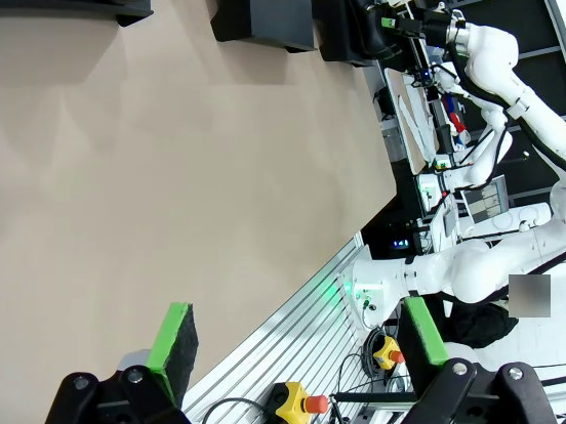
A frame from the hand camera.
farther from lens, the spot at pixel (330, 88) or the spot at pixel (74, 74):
spot at pixel (330, 88)
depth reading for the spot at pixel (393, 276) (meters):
0.990
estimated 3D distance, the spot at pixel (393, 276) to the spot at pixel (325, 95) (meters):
0.521
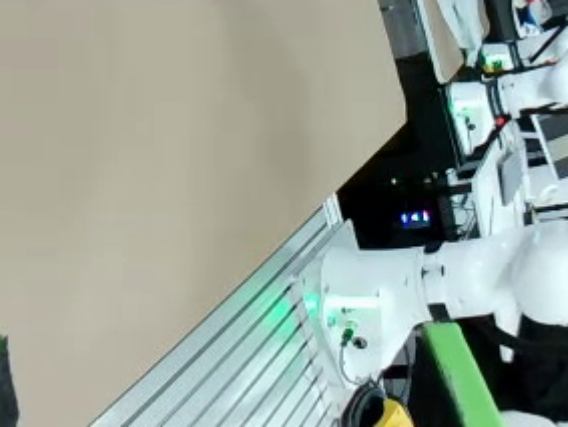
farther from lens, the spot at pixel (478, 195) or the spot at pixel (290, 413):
spot at pixel (478, 195)
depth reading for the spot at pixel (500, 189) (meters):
2.436
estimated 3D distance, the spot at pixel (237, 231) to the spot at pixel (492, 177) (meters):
1.822
